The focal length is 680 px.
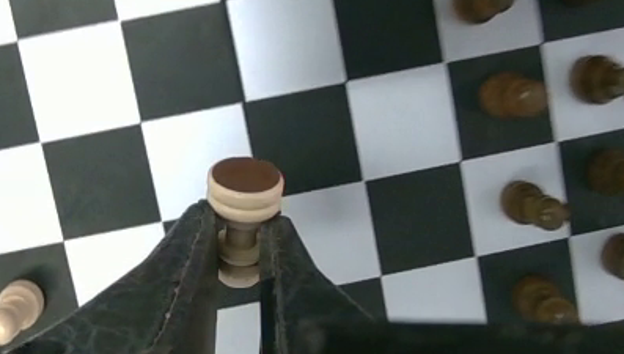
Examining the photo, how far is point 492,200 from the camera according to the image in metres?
0.248

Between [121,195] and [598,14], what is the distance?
18.0cm

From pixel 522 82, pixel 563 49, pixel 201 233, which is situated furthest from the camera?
pixel 563 49

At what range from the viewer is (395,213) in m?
0.245

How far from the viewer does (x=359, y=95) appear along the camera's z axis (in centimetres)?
23.7

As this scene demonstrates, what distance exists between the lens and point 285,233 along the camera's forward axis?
0.410 feet

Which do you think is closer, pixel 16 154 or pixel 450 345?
pixel 450 345

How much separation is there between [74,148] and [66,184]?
1.3cm

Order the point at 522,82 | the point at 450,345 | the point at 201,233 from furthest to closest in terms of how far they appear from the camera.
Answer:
the point at 522,82
the point at 201,233
the point at 450,345

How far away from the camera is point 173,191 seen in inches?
9.25

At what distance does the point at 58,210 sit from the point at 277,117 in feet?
0.273

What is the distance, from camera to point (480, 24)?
0.238 meters

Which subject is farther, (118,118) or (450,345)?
(118,118)

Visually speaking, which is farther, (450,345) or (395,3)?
(395,3)

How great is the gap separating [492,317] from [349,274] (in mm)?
56

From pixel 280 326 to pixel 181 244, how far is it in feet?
0.130

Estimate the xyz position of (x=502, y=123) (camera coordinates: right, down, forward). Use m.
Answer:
(0.067, -0.019, 0.244)

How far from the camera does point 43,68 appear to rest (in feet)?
0.734

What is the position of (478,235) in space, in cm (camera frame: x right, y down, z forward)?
(6.0, 2.1, 25.0)

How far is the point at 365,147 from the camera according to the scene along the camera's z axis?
0.787 ft

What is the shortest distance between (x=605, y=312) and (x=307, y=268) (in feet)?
0.628

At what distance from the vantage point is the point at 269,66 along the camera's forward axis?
0.232 metres

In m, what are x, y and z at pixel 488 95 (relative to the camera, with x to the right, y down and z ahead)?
(0.060, -0.028, 0.236)
